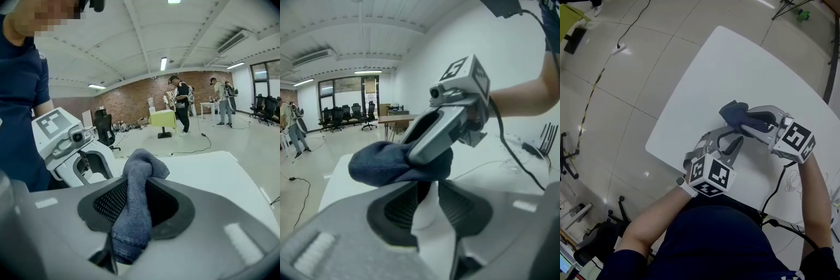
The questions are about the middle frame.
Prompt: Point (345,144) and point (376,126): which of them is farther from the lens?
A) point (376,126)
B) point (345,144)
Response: A

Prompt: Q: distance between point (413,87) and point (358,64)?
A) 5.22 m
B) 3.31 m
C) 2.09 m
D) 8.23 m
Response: B

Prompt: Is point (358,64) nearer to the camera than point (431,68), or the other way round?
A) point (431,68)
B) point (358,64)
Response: A

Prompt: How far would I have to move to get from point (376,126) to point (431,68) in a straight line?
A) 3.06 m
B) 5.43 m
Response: A

